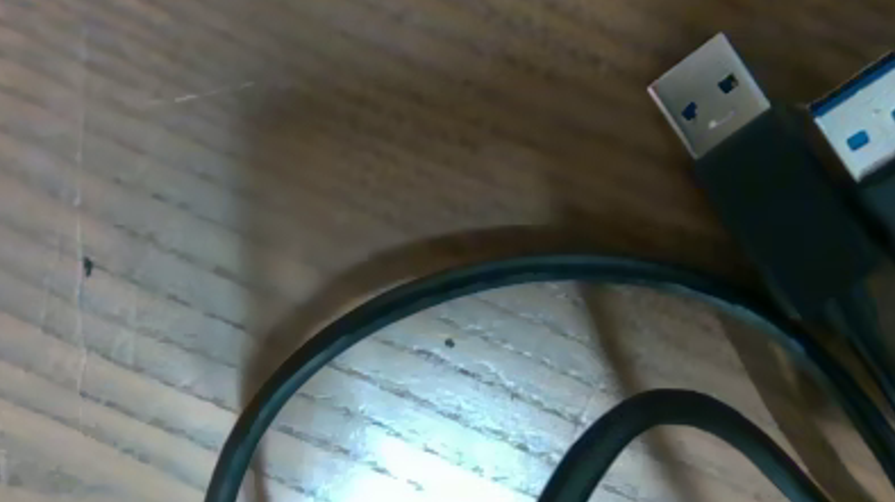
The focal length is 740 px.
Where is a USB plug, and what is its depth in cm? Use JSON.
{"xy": [791, 226], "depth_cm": 10.3}
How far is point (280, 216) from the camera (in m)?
0.113
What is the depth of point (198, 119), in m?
0.109
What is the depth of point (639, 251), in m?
0.112
